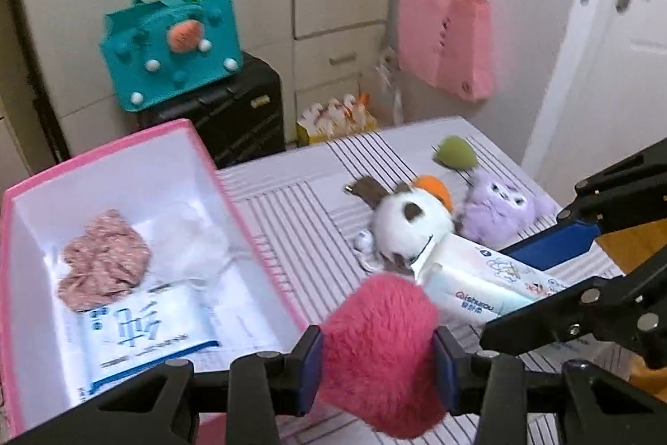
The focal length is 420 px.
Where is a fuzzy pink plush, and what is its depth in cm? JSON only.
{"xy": [376, 338], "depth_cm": 13.7}
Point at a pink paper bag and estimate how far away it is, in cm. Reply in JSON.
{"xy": [445, 25], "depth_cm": 95.4}
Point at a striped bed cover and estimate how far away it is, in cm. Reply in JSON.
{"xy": [292, 202], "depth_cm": 44.8}
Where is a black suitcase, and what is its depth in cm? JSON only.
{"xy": [236, 113], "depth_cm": 89.2}
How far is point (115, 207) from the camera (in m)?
0.361
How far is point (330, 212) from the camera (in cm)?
44.3
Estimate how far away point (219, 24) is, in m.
0.753
